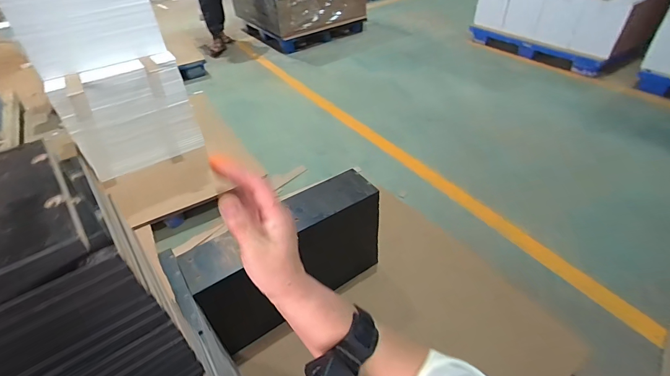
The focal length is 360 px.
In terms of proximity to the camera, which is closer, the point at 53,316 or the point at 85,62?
the point at 53,316

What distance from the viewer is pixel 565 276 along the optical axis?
1.371 metres

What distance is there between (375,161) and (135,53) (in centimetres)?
129.2

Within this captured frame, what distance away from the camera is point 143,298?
0.264 m

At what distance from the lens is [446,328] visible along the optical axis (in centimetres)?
108.8

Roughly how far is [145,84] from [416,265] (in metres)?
1.449

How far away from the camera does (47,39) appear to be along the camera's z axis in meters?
1.546

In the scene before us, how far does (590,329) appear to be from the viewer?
4.280 feet

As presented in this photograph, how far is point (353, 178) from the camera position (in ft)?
3.650

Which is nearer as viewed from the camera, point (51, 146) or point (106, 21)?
point (106, 21)

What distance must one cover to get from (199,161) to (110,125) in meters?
0.441

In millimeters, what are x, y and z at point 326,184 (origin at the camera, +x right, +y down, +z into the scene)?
(-25, -10, 1063)

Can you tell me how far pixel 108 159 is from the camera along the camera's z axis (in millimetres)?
1699

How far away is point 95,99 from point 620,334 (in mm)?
2239

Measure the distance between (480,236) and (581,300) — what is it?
0.427 metres

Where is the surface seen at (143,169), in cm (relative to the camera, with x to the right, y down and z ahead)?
(-96.0, -9.5, 181.4)

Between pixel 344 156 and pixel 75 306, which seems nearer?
pixel 75 306

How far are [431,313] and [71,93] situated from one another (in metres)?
1.646

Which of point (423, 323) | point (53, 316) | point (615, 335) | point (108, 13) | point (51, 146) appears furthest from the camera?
point (51, 146)

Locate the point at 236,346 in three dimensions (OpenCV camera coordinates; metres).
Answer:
(-0.298, 0.482, 1.096)

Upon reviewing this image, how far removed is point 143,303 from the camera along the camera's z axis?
0.268 meters

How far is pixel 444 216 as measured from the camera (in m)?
1.749

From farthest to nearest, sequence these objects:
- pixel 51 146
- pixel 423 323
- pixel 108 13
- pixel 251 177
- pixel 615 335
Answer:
pixel 51 146 > pixel 108 13 > pixel 615 335 > pixel 423 323 > pixel 251 177
